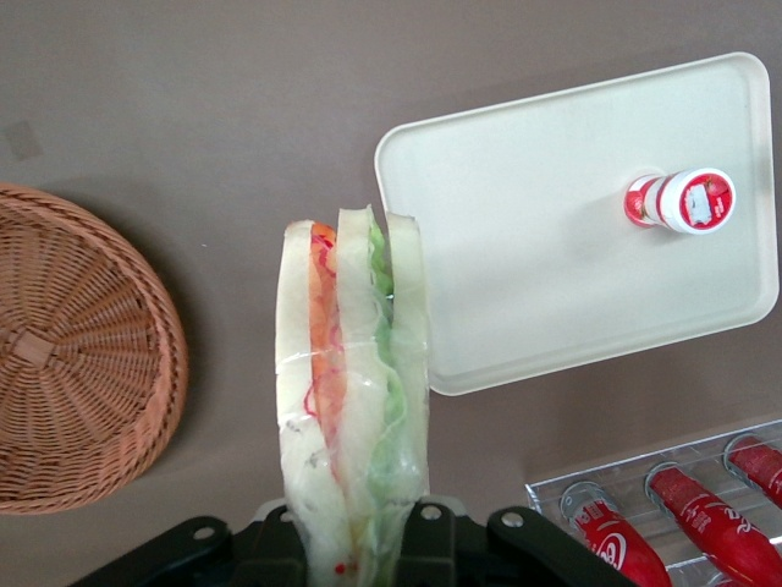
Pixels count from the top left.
- far object the sandwich at pixel (x=352, y=391) vs the small red-and-white cup at pixel (x=681, y=202): The small red-and-white cup
- the cream tray at pixel (x=538, y=245) depth from viewpoint: 459 mm
- the small red-and-white cup at pixel (x=681, y=202) breadth: 49 mm
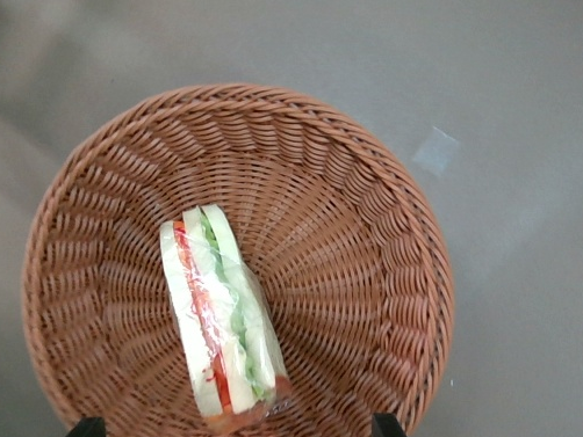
- far object the sandwich at pixel (x=221, y=320) vs the reddish-brown wicker basket at pixel (x=359, y=274): The reddish-brown wicker basket
- the sandwich at pixel (x=221, y=320) breadth: 52 mm
